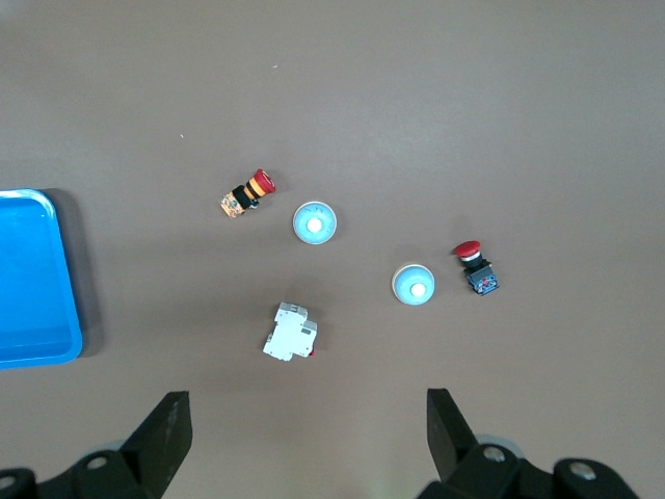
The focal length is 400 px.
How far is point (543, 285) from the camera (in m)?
0.626
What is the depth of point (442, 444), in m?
0.128
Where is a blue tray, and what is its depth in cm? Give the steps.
Position in the image: (40, 330)
Edge pixels: (41, 192), (41, 364)
Apparent size = 364 - 192 = 172 px
Actual size: about 25.7 cm
Distance from the camera = focal length * actual size / apparent size = 400 * 25.7 / 172 = 59.8 cm
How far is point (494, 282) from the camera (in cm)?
59.5
